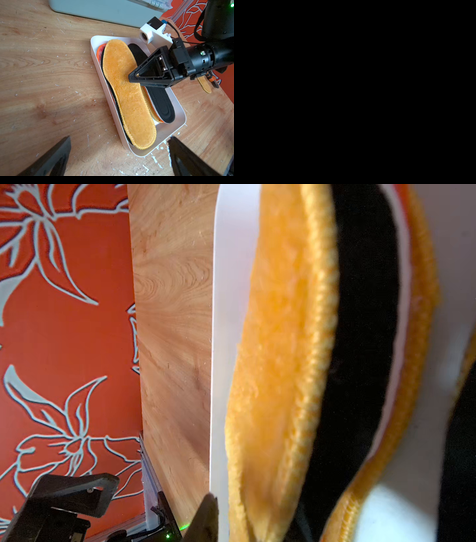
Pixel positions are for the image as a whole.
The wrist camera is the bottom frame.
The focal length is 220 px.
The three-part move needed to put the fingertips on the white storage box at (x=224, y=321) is 1.1 cm left, 5.8 cm up and 6.0 cm forward.
